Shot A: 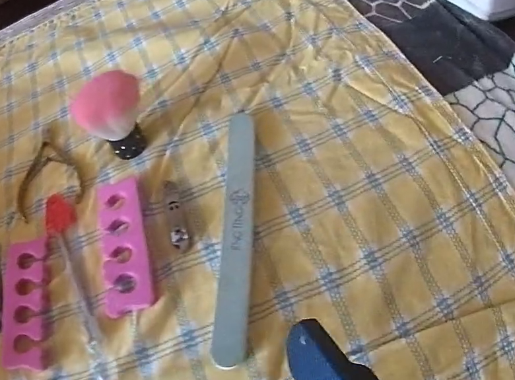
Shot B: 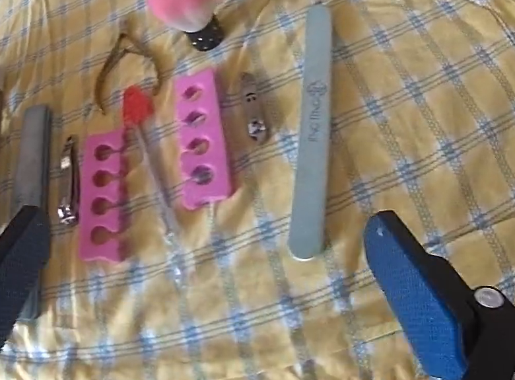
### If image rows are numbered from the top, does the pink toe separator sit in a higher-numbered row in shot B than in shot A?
No.

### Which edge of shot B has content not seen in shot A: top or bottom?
Bottom.

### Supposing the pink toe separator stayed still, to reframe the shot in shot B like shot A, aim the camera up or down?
Up.

